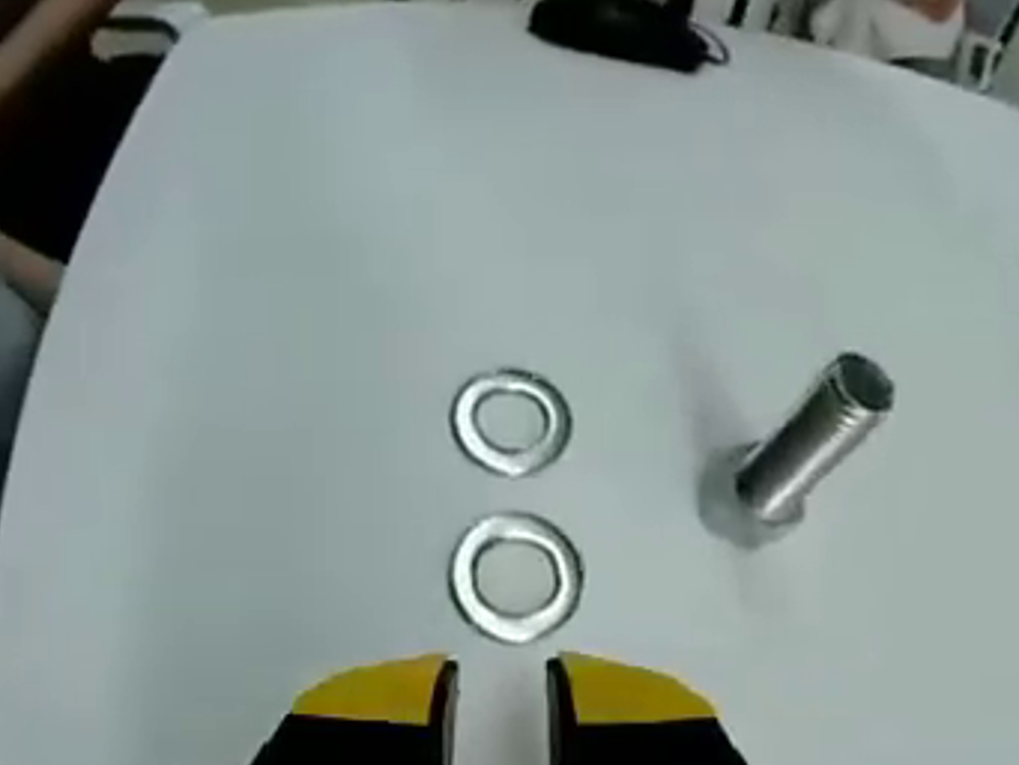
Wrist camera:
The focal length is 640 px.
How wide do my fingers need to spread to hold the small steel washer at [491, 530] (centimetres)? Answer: It's about 3.5 centimetres across.
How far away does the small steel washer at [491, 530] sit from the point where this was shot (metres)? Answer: It's 0.172 metres away.
